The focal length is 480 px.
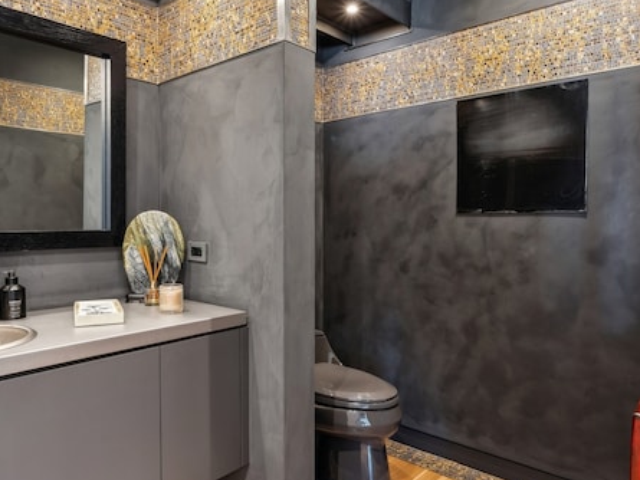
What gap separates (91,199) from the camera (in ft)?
6.13

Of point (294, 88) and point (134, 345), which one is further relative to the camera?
point (294, 88)

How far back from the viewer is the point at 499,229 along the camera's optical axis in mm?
2433

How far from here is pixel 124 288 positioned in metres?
1.97

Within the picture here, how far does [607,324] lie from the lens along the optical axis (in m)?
2.14

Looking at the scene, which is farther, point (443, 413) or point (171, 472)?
point (443, 413)

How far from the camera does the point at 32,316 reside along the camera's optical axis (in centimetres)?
159

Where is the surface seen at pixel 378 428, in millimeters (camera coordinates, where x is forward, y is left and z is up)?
(2105, -247, -816)

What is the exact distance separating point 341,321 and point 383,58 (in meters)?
1.61

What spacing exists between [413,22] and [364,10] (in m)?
0.30

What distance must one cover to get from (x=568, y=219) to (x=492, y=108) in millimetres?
639

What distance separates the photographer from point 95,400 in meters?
1.32

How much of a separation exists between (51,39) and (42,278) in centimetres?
91

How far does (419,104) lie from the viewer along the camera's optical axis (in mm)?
2670

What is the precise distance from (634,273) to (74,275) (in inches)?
89.0

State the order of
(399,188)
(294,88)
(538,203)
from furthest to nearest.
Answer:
1. (399,188)
2. (538,203)
3. (294,88)

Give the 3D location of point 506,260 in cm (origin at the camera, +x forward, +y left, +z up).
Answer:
(241, -89, -10)

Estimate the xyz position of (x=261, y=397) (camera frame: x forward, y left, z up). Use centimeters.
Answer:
(177, 22, -59)

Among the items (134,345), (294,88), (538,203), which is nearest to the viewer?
(134,345)

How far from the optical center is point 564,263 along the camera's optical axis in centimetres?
224

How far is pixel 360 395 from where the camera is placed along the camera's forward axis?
6.99ft

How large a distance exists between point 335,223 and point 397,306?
671 millimetres

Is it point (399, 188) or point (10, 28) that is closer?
point (10, 28)
